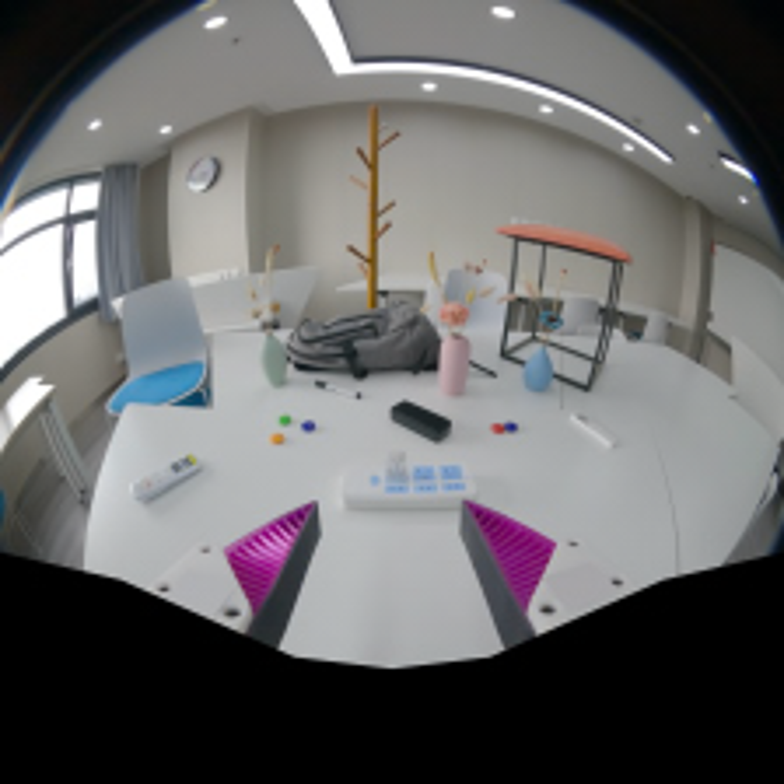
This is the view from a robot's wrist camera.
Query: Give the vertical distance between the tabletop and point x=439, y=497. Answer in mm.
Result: Its height is 27 mm.
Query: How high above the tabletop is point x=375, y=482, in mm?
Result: It's 29 mm up.
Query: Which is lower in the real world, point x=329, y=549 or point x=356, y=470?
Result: It's point x=329, y=549.
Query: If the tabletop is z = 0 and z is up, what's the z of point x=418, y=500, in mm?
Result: Its height is 22 mm.
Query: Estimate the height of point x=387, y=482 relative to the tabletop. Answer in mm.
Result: It's 29 mm up.
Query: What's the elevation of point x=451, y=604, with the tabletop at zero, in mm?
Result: Its height is 0 mm.
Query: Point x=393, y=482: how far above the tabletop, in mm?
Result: Its height is 30 mm.
